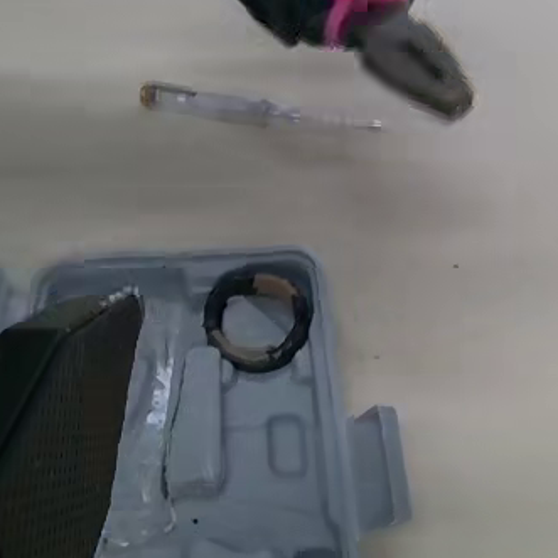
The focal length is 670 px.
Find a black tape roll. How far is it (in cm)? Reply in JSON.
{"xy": [245, 282], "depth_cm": 29.2}
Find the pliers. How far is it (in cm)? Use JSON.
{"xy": [364, 21], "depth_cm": 25.7}
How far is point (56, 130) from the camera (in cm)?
36.4
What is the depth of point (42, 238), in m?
0.317
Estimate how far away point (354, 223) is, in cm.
33.3
